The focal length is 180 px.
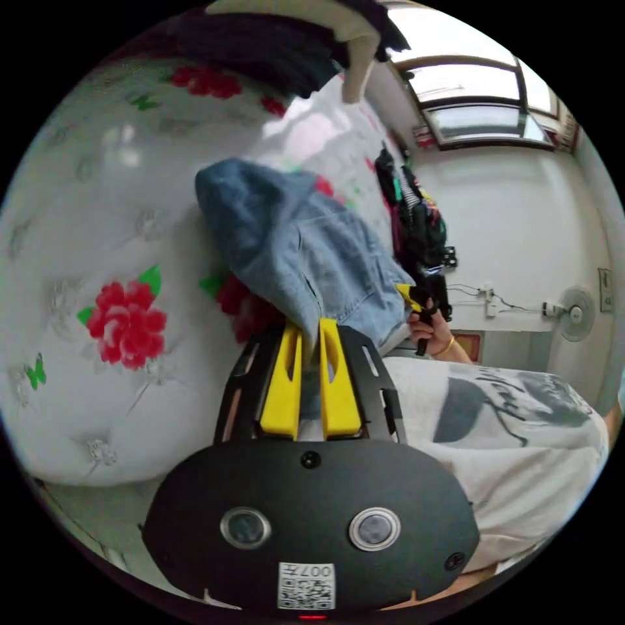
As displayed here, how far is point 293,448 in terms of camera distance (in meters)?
0.05

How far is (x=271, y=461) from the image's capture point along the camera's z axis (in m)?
0.04

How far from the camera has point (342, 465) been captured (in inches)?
1.72

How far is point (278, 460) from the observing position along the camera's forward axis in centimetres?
4.4

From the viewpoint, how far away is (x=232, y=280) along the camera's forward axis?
202 mm

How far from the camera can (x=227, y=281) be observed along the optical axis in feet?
0.66

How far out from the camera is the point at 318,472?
4.2 centimetres

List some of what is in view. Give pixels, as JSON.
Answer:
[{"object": "light blue denim jeans", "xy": [306, 247]}, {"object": "window", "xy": [485, 97]}, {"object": "white flowered quilted bed", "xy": [97, 260]}]

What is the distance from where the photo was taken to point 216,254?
0.19 metres
